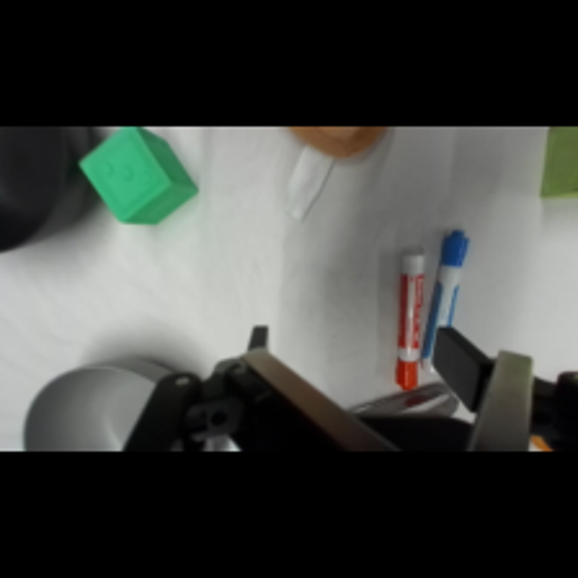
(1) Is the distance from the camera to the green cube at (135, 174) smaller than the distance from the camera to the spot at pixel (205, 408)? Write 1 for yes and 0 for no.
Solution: 0
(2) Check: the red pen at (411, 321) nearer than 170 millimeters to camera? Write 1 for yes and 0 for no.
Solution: 0
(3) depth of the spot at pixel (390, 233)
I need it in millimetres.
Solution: 278 millimeters
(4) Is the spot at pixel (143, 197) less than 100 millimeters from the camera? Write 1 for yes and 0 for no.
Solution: 0
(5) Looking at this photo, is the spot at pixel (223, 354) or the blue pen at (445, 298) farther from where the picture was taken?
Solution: the spot at pixel (223, 354)
